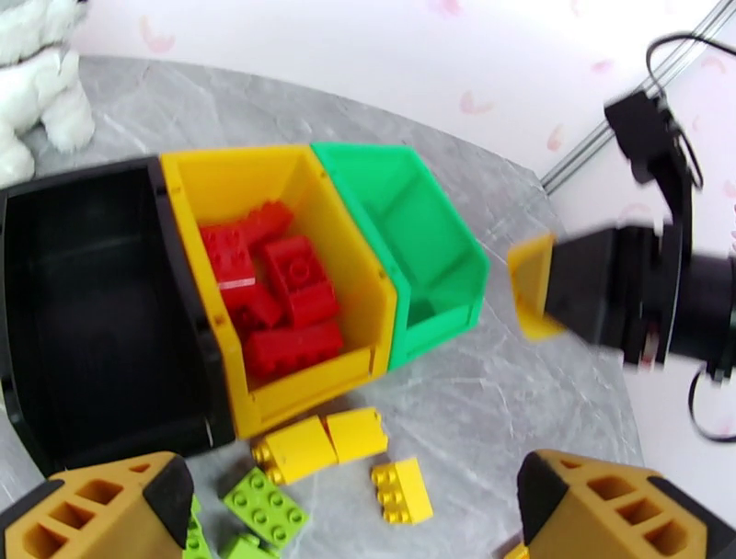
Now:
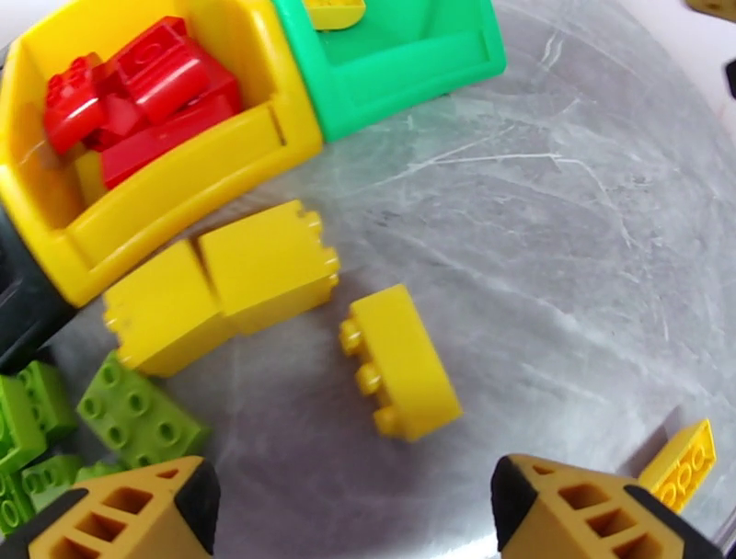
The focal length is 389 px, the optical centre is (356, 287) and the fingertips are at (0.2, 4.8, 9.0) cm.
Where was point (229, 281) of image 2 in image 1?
[341, 445]
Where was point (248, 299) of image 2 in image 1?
[351, 456]
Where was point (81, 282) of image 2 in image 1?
[254, 428]
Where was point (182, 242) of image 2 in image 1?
[317, 418]
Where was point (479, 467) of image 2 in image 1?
[426, 542]
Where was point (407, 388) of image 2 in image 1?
[413, 503]
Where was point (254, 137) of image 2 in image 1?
[358, 365]
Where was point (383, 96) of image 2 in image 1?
[417, 350]
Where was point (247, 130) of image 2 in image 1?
[356, 360]
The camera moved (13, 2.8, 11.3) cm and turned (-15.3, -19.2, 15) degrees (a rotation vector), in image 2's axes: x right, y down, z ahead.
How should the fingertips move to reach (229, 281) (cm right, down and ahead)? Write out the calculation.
In image 1: (341, 445)
Lens distortion: small
With the camera's turn undone = (341, 445) rotated by (15.3, 19.2, -15) degrees = (499, 321)
Parallax in x = 499 - 229 = 270 px
Pixels from centre = 499 - 356 = 143 px
Depth = (focal length * move right - pixels from centre * move ahead) / parallax = (389 * 13 - 143 * 11.3) / 270 = (5057 - 1615.9) / 270 = 3441.1 / 270 = 12.7 cm
Right of the camera ~ -4.3 cm
Down from the camera ~ -0.2 cm
From the fingertips = (right, down, depth) - fingertips = (-4.3, -0.2, 12.7) - (0.2, 4.8, 9.0) = (-4.5, -5.0, 3.7) cm
Would closing now pinch that exact spot? no
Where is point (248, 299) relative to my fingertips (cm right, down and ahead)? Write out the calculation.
In image 1: (351, 456)
Lens distortion: small
With the camera's turn undone = (351, 456) rotated by (15.3, 19.2, -15) degrees = (512, 329)
Parallax in x = 512 - 248 = 264 px
Pixels from centre = 512 - 356 = 156 px
Depth = (focal length * move right - pixels from centre * move ahead) / parallax = (389 * 13 - 156 * 11.3) / 264 = (5057 - 1762.8) / 264 = 3294.2 / 264 = 12.5 cm
Right of the camera = (x - centre x) * depth / focal length = (248 - 356) * 12.5 / 389 = -3.5 cm
Down from the camera = (y - centre y) * depth / focal length = (299 - 287) * 12.5 / 389 = 0.4 cm
From the fingertips = (right, down, depth) - fingertips = (-3.5, 0.4, 12.5) - (0.2, 4.8, 9.0) = (-3.7, -4.4, 3.5) cm
Would closing now pinch that exact spot? no
